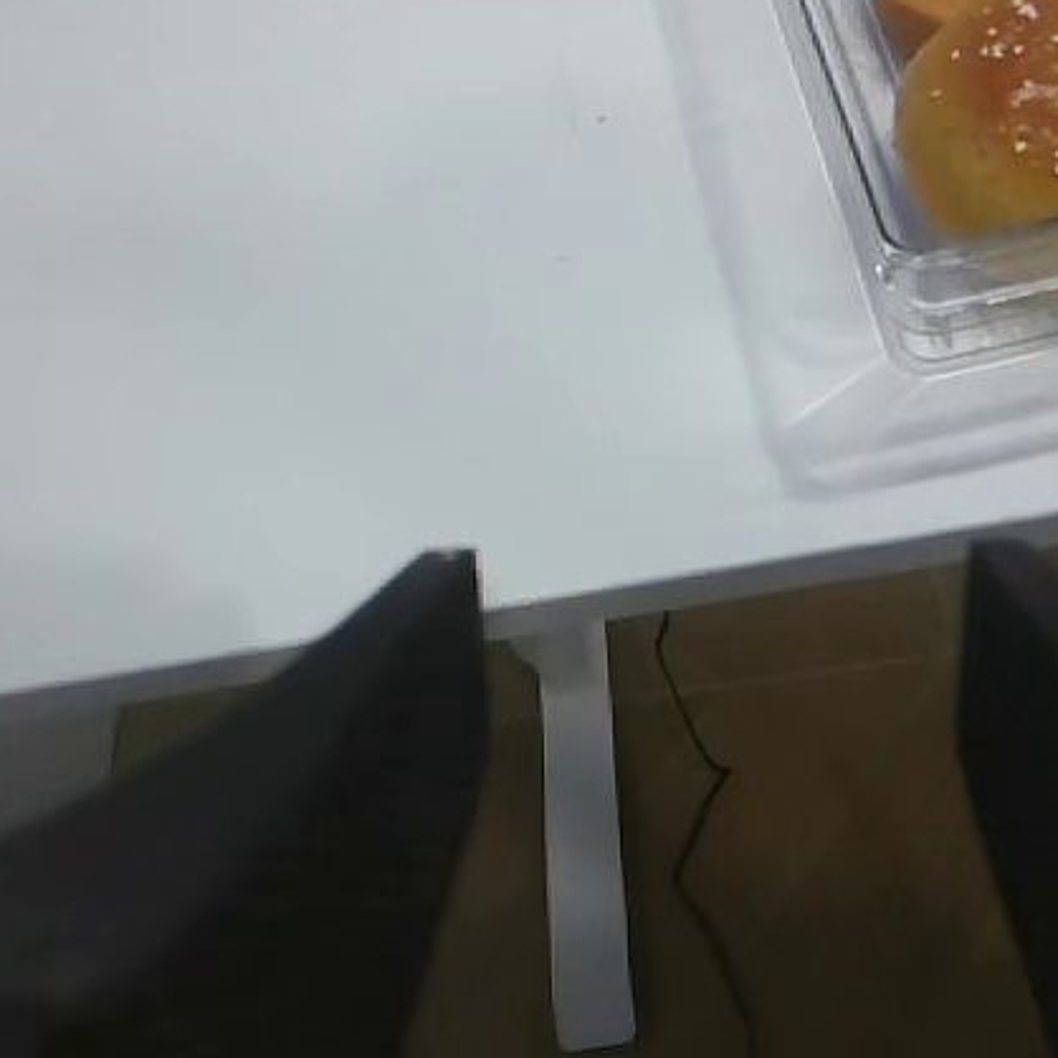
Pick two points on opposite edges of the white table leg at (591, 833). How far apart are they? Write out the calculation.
Actual size ≈ 6.3 cm
Endpoints: (546, 838), (619, 830)
Apparent size = √((619 - 546)² + (838 - 830)²) = 73 px
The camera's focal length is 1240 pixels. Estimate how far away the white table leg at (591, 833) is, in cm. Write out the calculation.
Depth = focal length · actual size / apparent size = 1240 · 6.3 / 73 = 107.0 cm
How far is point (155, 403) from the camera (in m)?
0.336
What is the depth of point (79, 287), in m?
0.363
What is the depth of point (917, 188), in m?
0.312
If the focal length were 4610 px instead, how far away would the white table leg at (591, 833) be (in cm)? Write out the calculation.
Depth = focal length · actual size / apparent size = 4610 · 6.3 / 73 = 397.8 cm
